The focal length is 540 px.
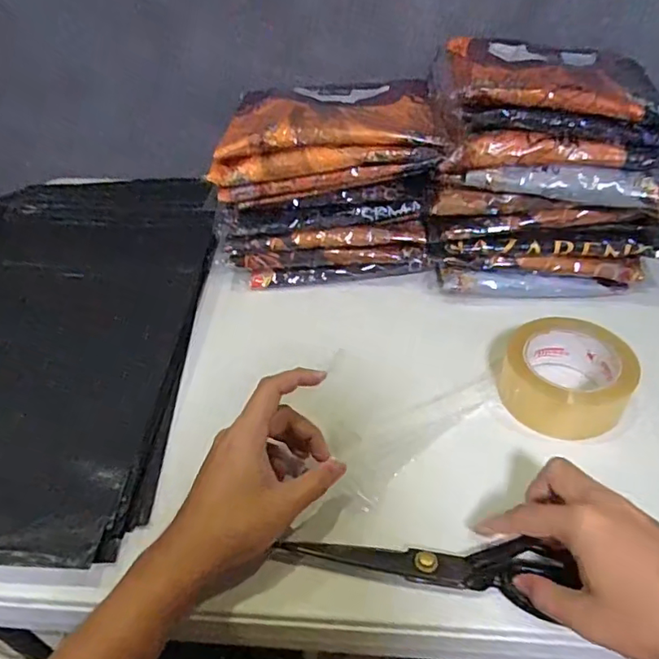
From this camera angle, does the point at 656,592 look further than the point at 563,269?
No

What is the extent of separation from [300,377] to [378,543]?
0.140m

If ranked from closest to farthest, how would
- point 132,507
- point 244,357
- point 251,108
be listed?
point 132,507
point 244,357
point 251,108

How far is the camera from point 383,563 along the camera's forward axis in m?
0.395

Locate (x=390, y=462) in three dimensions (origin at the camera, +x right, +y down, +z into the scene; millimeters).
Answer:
(52, 115, 470)

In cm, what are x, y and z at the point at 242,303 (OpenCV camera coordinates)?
(-10.0, -3.0, 62.7)

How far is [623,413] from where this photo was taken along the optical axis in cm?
49.1

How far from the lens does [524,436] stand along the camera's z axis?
1.578 ft

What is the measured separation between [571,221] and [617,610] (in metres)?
0.393

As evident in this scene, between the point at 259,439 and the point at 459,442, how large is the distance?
0.625 ft

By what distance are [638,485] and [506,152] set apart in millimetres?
341

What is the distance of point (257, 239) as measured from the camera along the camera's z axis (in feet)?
2.047

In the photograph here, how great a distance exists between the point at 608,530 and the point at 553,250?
35.1 centimetres

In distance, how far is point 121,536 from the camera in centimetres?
42.1

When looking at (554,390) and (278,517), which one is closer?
(278,517)

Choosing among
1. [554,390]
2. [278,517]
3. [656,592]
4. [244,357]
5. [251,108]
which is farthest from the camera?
[251,108]

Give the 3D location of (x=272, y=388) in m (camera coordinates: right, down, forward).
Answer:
(-0.043, 0.044, 0.407)

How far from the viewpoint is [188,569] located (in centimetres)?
35.3

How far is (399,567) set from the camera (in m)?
0.392

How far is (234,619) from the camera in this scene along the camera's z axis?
1.262ft

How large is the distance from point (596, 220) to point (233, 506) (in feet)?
1.530

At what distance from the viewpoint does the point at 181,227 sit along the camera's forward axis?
2.526 feet

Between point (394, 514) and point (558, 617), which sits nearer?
point (558, 617)
